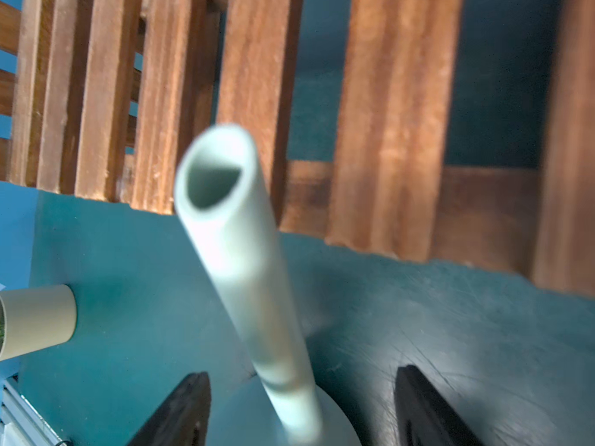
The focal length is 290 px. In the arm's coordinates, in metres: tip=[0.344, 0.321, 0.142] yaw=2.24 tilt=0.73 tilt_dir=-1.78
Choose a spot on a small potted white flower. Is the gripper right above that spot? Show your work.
Small potted white flower: pixel (24, 320)
Where the gripper would land: (385, 318)
Gap right in the image: about -0.431 m
Gap up in the image: about -0.042 m
Image right, in the arm's axes = (cos(yaw), sin(yaw)) = (cos(2.24), sin(2.24)) = (-0.620, 0.784)
Image up, in the arm's axes = (-sin(yaw), cos(yaw)) = (-0.784, -0.620)
Move = gap right * image right + gap up * image up = -0.431 * (-0.620, 0.784) + (-0.042) * (-0.784, -0.620) = (0.300, -0.312) m
Target = tip + move = (0.344, 0.321) + (0.300, -0.312) = (0.644, 0.009) m
Length of the move = sqrt(0.300^2 + (-0.312)^2) = 0.433 m
Lined up (within 0.02 m)? 0.433 >= 0.02, so no
